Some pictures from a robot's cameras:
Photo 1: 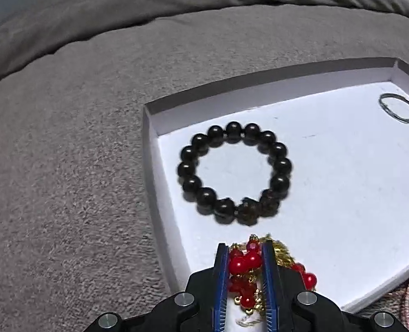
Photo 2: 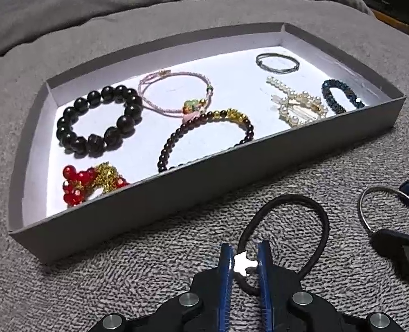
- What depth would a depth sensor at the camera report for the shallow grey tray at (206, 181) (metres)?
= 0.125
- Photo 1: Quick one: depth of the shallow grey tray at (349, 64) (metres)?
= 0.217
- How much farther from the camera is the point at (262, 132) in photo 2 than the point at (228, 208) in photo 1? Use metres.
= 0.029
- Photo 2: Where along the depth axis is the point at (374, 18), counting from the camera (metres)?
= 0.585
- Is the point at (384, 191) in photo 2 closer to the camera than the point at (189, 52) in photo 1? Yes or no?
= yes
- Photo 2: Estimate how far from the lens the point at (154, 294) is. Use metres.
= 0.104
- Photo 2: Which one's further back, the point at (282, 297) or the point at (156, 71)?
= point at (156, 71)
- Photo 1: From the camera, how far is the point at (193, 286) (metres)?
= 0.084
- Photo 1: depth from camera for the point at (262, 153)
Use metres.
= 0.187
